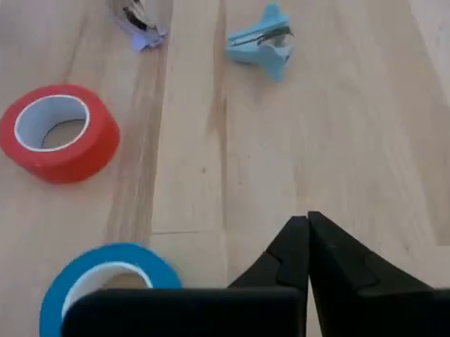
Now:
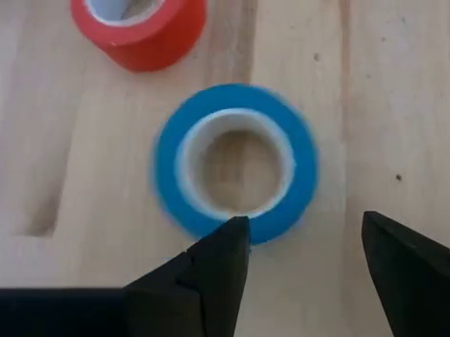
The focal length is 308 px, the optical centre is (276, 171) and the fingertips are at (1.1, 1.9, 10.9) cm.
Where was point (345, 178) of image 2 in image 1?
[226, 254]
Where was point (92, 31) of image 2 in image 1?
[17, 155]
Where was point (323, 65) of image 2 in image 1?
[208, 175]
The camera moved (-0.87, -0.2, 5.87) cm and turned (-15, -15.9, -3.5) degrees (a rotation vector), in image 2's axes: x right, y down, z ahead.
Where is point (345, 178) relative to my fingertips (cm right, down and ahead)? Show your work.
Same point in image 1: (226, 254)
Lens distortion: small
Without the rotation = (226, 254) rotated by (15, 15.9, 3.5) degrees = (310, 170)
Shift in x = 310 - 345 = -35 px
Pixels from centre = 310 - 276 = 34 px
Depth = (focal length × move right - pixels from centre × move ahead) / shift = (308 × (-0.87) - 34 × 5.87) / (-35) = (-267.96 - 199.58) / (-35) = -467.54 / (-35) = 13.4 cm
Right of the camera = (x - centre x) × depth / focal length = (345 - 276) × 13.4 / 308 = 3.0 cm
Down from the camera = (y - centre y) × depth / focal length = (178 - 171) × 13.4 / 308 = 0.3 cm
From the fingertips = (right, down, depth) - fingertips = (3.0, 0.3, 13.4) - (1.1, 1.9, 10.9) = (1.9, -1.6, 2.5) cm
Is that point where the fingertips would close? no
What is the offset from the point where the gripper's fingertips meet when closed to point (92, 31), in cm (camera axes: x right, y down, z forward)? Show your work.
Same point in image 1: (17, 155)
Lens distortion: small
Without the rotation = (17, 155) rotated by (15, 15.9, 3.5) degrees = (133, 69)
Shift in x = 133 - 92 = 41 px
Pixels from centre = 133 - 276 = -143 px
Depth = (focal length × move right - pixels from centre × move ahead) / shift = (308 × (-0.87) - (-143) × 5.87) / 41 = (-267.96 - (-839.41)) / 41 = 571.45 / 41 = 13.9 cm
Right of the camera = (x - centre x) × depth / focal length = (92 - 276) × 13.9 / 308 = -8.3 cm
Down from the camera = (y - centre y) × depth / focal length = (31 - 171) × 13.9 / 308 = -6.3 cm
From the fingertips = (right, down, depth) - fingertips = (-8.3, -6.3, 13.9) - (1.1, 1.9, 10.9) = (-9.4, -8.2, 3.0) cm
Is that point where the fingertips would close? no
